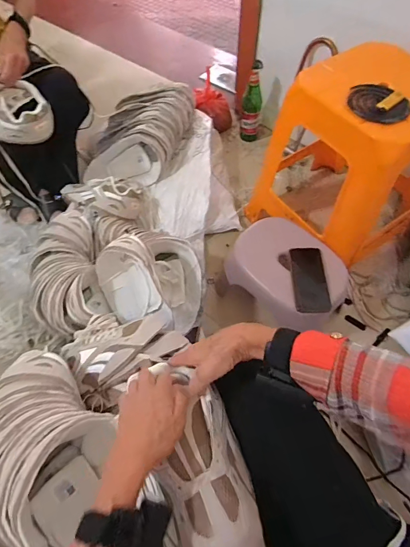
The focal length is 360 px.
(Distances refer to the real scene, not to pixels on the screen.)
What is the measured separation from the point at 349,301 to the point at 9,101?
1.031 meters

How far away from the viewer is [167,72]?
5.872 feet

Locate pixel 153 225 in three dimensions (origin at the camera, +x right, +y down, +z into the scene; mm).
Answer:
(-160, -153, 1096)

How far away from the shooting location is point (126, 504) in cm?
36.0

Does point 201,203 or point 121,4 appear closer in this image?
point 201,203

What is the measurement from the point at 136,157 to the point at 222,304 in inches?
21.21

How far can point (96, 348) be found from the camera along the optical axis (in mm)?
676

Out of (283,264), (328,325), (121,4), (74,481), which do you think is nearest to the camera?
(74,481)

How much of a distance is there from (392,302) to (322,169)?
55.6cm

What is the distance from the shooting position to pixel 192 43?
179.5cm

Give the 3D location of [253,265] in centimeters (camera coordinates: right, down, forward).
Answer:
(12.1, -2.6, 90.3)

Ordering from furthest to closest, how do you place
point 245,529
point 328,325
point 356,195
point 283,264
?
point 328,325, point 283,264, point 356,195, point 245,529

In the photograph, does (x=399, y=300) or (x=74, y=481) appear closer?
(x=74, y=481)

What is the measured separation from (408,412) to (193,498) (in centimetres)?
24.2

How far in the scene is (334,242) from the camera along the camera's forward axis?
0.876 metres

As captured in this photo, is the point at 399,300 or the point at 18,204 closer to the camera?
the point at 399,300

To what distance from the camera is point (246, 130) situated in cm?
131.8

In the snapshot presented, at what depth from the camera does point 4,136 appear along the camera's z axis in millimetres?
884

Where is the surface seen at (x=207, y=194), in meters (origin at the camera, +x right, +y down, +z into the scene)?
(0.005, -0.252, 1.106)

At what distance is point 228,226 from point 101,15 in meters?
1.841

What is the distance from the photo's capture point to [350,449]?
2.809 ft

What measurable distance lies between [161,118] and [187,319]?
628mm

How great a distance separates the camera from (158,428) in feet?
1.336
